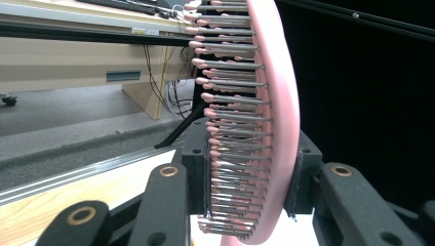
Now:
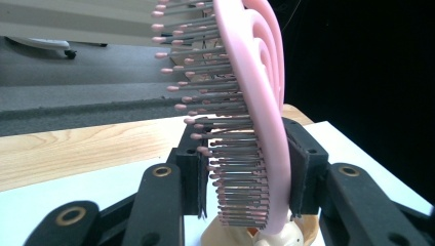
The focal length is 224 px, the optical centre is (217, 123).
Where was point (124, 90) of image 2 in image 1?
[75, 131]
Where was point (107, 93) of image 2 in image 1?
[56, 137]
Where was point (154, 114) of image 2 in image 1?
[109, 151]
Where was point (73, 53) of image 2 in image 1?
[13, 100]
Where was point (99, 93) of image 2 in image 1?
[46, 139]
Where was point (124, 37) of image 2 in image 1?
[67, 81]
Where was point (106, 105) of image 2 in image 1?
[55, 150]
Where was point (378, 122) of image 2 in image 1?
[310, 131]
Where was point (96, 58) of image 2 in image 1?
[41, 101]
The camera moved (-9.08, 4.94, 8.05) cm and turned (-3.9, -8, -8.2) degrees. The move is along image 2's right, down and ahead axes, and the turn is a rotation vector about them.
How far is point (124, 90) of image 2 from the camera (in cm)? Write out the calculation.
Match in image 1: (75, 131)
Lens distortion: small
With the camera's turn undone = (75, 131) rotated by (3.9, 8, 8.2) degrees = (116, 99)
Parallax in y = 99 - 90 = 9 px, too small to triangulate
Estimated depth ~ 141.3 cm
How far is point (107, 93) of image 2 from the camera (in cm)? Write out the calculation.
Match in image 1: (56, 137)
Lens distortion: small
With the camera's turn undone = (56, 137) rotated by (3.9, 8, 8.2) degrees = (100, 102)
Parallax in y = 102 - 93 = 9 px, too small to triangulate
Estimated depth ~ 133.6 cm
